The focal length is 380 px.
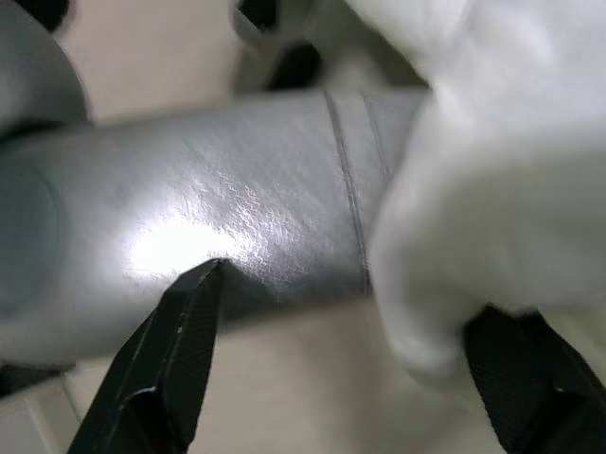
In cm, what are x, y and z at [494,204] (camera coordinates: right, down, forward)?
(3.4, -0.3, 6.8)

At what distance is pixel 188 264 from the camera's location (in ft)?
0.345

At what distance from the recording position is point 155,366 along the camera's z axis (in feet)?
0.223

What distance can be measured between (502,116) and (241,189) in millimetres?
71

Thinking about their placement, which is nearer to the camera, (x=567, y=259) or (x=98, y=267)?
(x=567, y=259)

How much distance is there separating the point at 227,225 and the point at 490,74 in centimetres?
7.6

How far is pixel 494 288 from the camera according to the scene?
7.8 centimetres

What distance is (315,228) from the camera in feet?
0.360

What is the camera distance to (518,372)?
76 mm

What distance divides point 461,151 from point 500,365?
0.150ft

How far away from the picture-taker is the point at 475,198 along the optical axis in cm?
6.9

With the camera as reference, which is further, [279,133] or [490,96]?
[279,133]

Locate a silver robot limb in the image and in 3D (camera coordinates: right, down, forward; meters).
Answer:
(190, 218), at (-0.033, -0.001, 0.113)

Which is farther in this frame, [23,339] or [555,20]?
[23,339]

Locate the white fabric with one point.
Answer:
(492, 189)

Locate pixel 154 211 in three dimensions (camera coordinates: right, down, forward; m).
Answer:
(-0.044, -0.003, 0.114)

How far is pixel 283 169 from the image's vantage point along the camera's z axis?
11.3 cm

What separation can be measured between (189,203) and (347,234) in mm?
47

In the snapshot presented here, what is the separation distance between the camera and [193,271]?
9.4 centimetres
